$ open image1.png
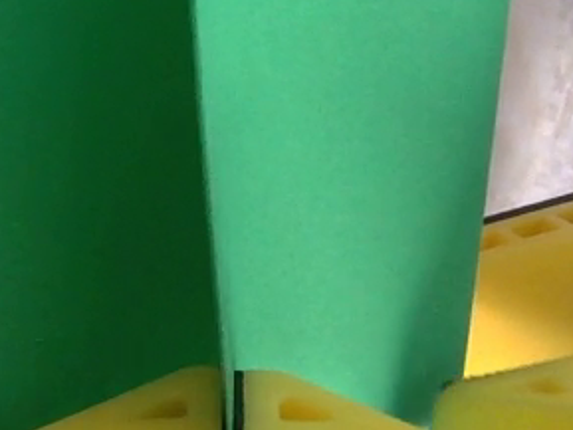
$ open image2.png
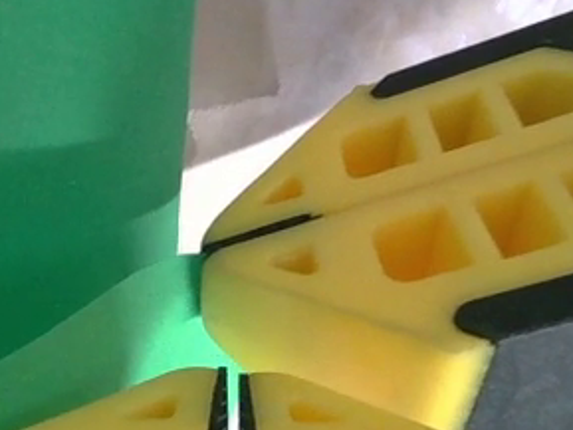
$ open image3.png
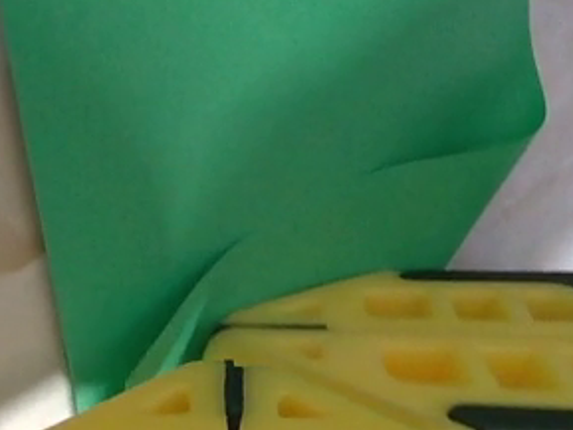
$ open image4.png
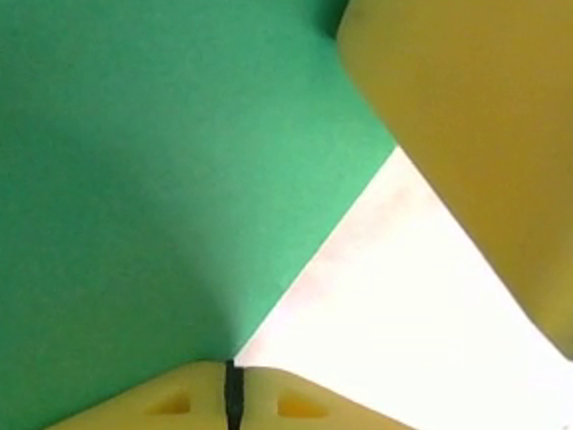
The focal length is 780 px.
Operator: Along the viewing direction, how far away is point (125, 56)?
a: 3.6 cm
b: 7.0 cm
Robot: b
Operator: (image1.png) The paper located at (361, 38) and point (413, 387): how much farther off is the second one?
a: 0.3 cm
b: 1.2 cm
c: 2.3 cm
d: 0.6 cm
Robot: c
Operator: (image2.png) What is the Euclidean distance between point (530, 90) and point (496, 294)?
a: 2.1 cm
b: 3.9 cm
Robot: b
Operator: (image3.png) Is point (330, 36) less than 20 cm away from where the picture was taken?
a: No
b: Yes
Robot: b
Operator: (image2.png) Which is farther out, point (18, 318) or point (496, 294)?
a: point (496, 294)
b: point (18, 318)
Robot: b
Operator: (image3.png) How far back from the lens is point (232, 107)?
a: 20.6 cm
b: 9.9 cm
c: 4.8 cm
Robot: b
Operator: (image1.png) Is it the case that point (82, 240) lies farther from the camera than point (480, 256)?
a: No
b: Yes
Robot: a
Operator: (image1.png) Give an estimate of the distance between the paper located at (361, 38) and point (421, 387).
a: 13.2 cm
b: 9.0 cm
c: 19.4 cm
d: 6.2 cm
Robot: d
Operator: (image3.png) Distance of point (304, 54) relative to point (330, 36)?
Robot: 0.5 cm.
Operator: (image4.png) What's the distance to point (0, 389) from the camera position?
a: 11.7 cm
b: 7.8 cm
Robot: b
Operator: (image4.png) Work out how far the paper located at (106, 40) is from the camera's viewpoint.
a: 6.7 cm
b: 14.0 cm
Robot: a
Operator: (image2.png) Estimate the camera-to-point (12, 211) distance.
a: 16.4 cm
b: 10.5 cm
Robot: b
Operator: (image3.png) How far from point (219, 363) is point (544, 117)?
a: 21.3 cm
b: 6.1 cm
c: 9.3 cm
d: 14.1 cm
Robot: c
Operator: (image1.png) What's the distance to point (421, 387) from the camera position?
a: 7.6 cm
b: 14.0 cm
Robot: b
